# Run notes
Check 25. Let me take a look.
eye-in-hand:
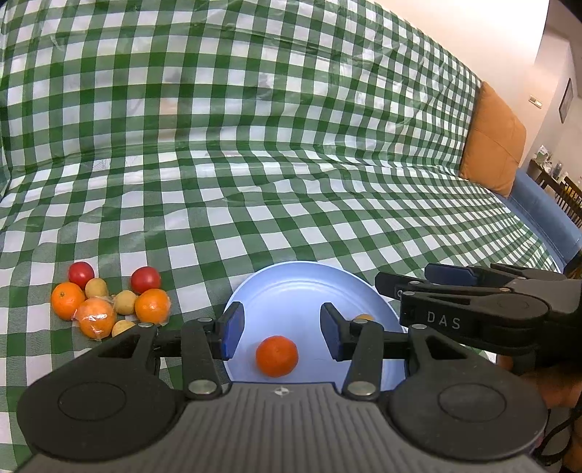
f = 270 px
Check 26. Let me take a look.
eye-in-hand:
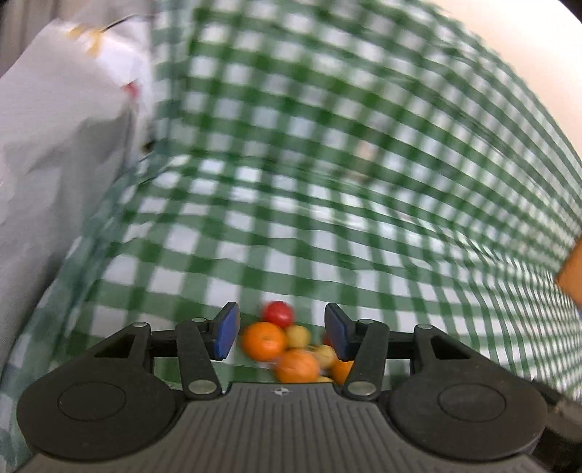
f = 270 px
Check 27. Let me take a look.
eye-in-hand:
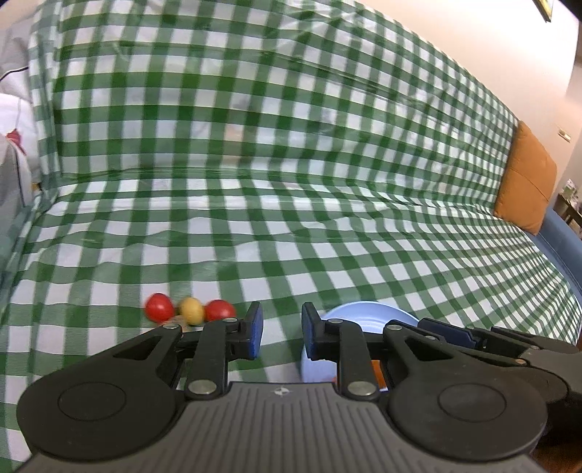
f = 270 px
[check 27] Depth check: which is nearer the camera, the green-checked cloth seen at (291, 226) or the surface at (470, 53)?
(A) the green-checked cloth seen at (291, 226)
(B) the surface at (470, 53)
(A) the green-checked cloth seen at (291, 226)
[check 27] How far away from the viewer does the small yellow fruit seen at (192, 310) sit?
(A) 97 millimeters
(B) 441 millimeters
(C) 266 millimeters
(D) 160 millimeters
(C) 266 millimeters
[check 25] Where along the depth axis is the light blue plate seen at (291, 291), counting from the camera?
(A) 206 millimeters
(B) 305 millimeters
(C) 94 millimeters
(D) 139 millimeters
(B) 305 millimeters
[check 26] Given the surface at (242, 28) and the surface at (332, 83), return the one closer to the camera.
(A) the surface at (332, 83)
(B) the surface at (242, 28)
(B) the surface at (242, 28)
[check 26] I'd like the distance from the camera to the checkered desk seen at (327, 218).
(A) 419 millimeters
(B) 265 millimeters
(A) 419 millimeters
